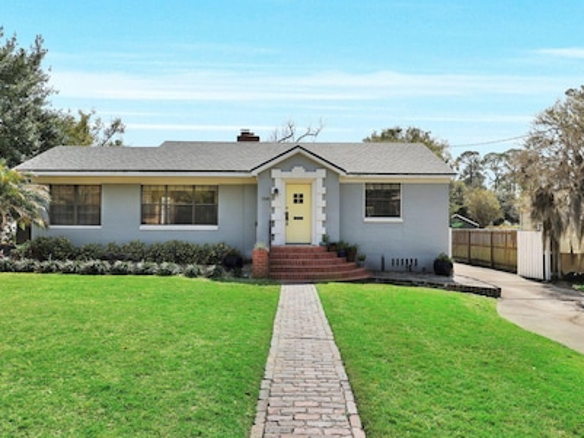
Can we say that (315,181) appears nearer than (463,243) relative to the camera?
Yes

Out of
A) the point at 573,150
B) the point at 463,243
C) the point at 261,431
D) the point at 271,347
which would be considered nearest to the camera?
the point at 261,431

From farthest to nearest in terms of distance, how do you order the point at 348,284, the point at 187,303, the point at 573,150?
the point at 573,150 → the point at 348,284 → the point at 187,303

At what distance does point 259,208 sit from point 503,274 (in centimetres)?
1096

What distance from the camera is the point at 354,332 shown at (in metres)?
8.43

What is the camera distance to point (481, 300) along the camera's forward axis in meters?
13.7

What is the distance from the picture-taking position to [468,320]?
9679 millimetres

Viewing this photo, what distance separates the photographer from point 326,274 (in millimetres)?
16701

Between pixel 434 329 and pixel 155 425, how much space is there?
18.7 ft

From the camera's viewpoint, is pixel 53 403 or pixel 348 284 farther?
pixel 348 284

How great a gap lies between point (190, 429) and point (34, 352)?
123 inches

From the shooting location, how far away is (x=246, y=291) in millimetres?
12688

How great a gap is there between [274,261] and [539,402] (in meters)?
12.3

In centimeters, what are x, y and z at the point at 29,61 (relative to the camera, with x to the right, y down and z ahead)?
(-1538, -920, 2924)

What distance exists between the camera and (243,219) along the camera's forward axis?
19.3m

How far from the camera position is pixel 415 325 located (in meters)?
8.97

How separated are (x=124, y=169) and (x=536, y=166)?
1546 cm

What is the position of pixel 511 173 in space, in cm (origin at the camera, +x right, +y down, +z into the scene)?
(855, -174, 1929)

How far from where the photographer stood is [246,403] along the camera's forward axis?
16.7 feet

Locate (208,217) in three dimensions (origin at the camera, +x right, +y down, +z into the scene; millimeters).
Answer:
(-3255, -43, 19415)

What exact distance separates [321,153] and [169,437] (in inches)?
713

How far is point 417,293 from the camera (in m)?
13.6

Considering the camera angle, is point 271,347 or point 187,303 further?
point 187,303
